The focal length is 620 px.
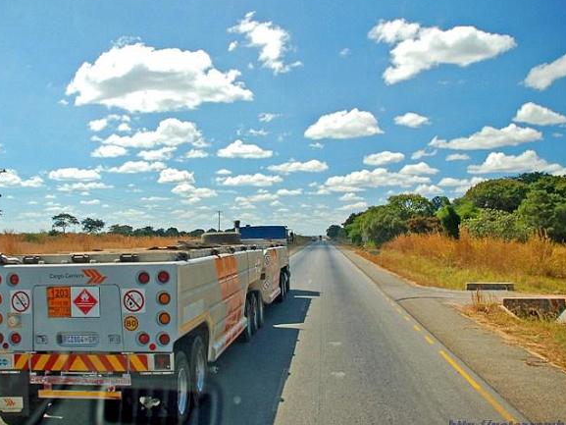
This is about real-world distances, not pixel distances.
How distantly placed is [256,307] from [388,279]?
18.6 meters

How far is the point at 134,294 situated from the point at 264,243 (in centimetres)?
1483

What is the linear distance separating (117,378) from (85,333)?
60 cm

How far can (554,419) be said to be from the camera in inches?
284

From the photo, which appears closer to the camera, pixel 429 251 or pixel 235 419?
pixel 235 419

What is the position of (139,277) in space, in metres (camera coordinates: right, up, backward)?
(-1.53, -0.69, -6.49)

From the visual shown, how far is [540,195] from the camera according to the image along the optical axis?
6480cm

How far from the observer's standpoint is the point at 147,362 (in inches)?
254

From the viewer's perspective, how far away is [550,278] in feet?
96.4

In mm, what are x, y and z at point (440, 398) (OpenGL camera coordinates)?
(1997, -2368, -8051)

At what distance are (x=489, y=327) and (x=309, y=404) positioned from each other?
8.63m

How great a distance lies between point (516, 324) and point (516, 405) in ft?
26.1

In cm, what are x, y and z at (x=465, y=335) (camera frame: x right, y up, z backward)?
(390, -263, -1361)

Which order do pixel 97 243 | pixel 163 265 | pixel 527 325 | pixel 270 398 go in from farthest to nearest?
pixel 97 243 → pixel 527 325 → pixel 270 398 → pixel 163 265

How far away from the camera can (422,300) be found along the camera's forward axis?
2078cm

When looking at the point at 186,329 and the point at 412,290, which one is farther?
the point at 412,290

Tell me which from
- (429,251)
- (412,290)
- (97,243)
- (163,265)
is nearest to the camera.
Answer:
(163,265)

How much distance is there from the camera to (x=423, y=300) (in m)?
20.8

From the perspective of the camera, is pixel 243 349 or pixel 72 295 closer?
pixel 72 295

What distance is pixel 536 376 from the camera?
954cm

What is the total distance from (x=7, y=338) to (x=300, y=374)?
441cm

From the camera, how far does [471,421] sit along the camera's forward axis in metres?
7.07

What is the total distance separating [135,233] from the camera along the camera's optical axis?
5702 centimetres
